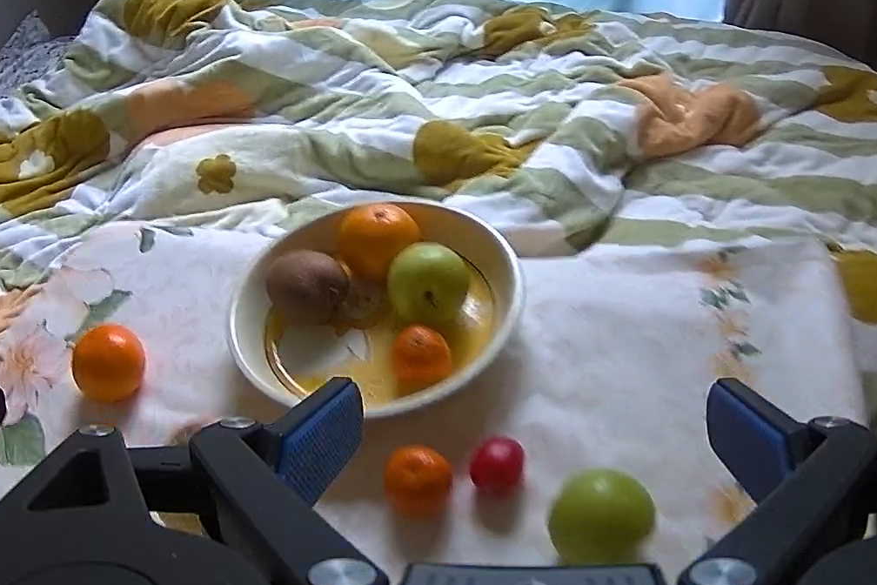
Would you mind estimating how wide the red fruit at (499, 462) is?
2.9 centimeters
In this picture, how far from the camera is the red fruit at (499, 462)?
32.8 centimeters
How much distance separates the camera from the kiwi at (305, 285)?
40.3 centimeters
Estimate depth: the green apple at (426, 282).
39.8 centimeters
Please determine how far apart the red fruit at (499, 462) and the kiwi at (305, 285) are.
17.3 centimeters
